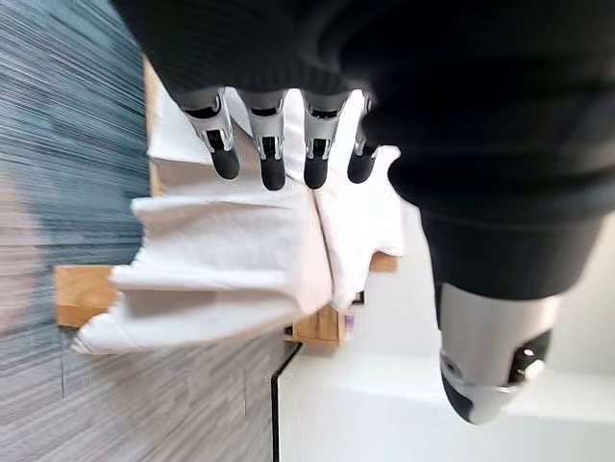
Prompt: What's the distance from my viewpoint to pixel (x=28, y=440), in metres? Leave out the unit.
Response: 0.582

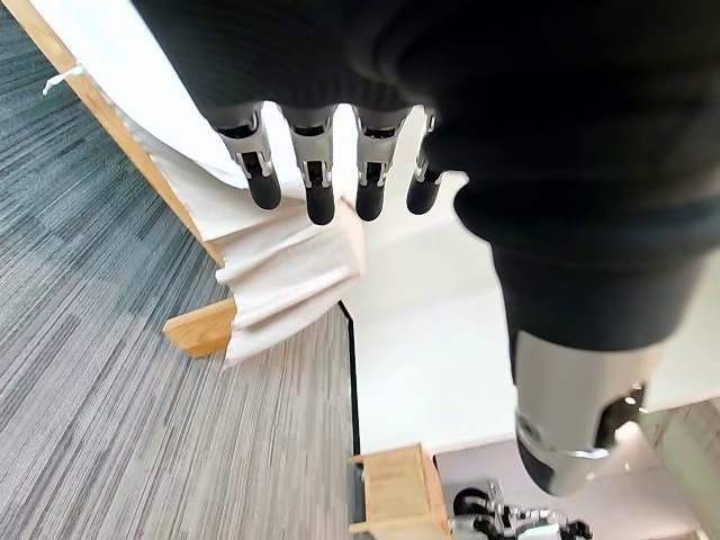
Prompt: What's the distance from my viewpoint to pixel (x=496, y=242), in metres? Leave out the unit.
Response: 0.072

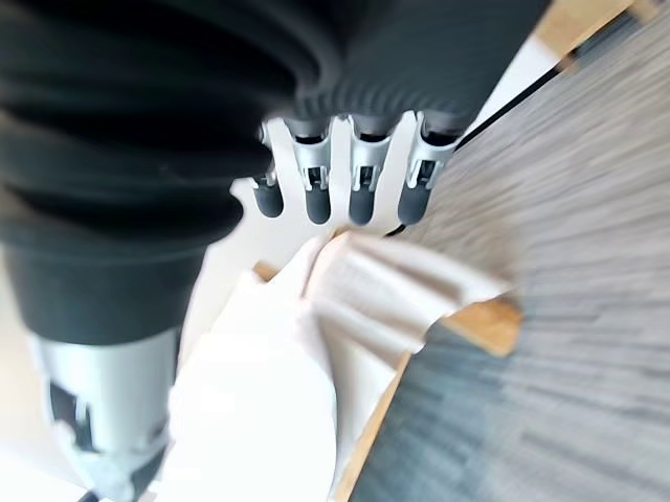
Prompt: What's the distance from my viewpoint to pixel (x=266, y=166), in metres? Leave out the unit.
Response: 0.073

